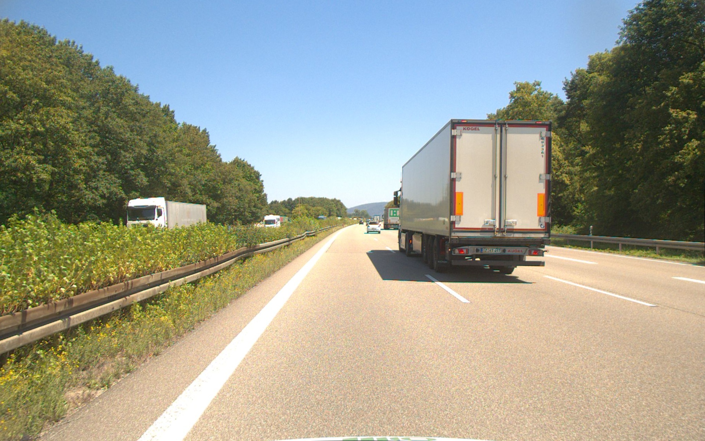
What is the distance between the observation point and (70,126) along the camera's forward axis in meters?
53.9

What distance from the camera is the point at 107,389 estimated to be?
5462mm

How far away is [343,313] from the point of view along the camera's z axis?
390 inches

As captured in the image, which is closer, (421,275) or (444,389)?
(444,389)

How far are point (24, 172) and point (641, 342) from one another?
5331 cm

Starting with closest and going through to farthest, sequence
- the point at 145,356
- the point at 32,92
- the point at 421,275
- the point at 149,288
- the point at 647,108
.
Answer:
the point at 145,356, the point at 149,288, the point at 421,275, the point at 647,108, the point at 32,92

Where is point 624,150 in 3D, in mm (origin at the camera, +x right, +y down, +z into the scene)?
(19782, -4691, 43997)

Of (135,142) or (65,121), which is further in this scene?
(135,142)

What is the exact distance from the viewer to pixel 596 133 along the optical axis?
4623 centimetres

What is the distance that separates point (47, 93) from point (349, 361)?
5886 centimetres

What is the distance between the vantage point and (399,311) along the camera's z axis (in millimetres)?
10040

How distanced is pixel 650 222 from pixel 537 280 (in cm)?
3610

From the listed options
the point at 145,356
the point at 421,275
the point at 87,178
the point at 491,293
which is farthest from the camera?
the point at 87,178

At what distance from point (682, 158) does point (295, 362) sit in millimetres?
35112

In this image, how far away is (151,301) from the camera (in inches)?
348

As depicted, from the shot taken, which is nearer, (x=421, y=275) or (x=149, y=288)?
(x=149, y=288)

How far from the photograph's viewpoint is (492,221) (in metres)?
14.1

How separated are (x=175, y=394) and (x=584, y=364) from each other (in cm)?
427

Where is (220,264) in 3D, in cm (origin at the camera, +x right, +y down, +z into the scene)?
(-299, 99, 1286)

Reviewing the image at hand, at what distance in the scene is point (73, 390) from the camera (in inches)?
198

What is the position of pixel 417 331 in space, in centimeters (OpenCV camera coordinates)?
(84, 154, 837)

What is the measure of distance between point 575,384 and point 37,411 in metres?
4.56

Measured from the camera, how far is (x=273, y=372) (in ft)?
19.9
